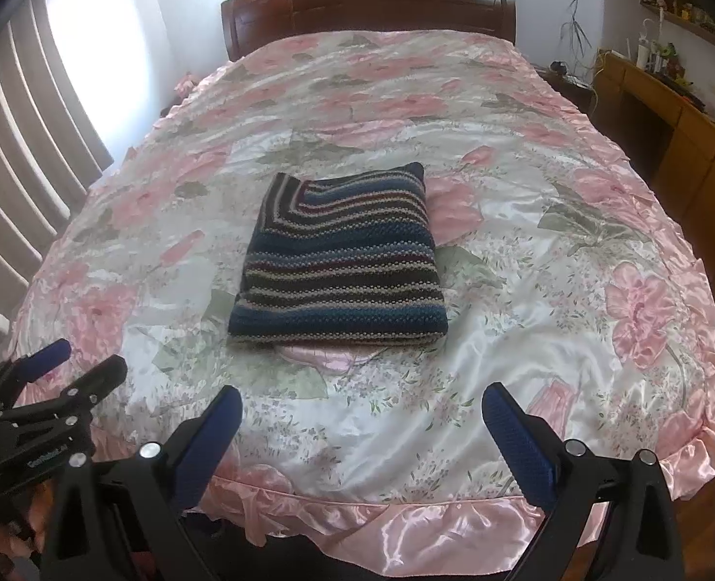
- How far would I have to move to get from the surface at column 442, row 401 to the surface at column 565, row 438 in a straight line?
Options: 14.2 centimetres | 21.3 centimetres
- 14.2 centimetres
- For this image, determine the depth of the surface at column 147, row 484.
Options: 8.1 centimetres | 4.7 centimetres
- 4.7 centimetres
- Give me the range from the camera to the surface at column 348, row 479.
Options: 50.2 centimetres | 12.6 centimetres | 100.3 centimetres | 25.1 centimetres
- 25.1 centimetres
